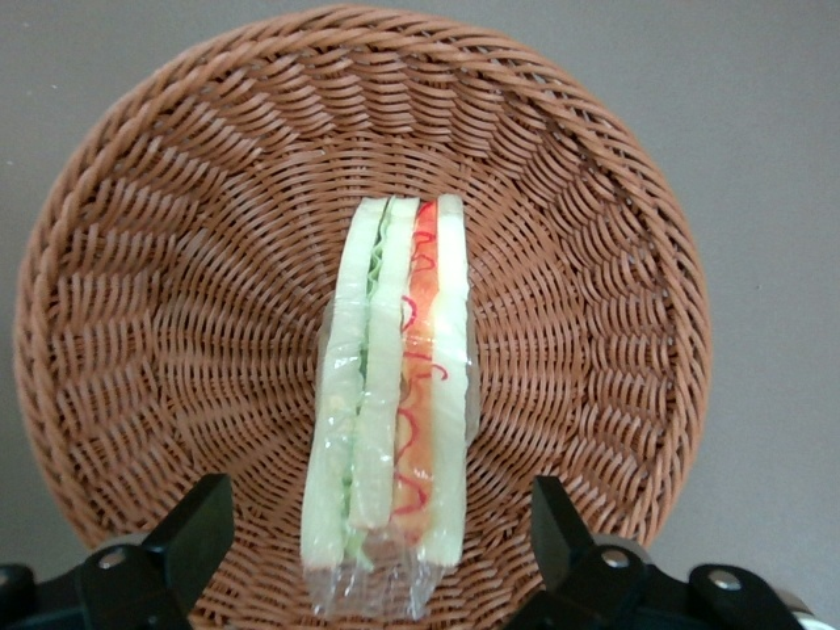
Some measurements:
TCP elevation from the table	11.0 cm
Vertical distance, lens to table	26.4 cm
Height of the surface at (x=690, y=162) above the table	0.0 cm
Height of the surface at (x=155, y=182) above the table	3.5 cm
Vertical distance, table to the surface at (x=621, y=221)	4.9 cm
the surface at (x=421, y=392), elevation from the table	10.1 cm
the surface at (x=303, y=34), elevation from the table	5.9 cm
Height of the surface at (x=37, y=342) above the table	5.6 cm
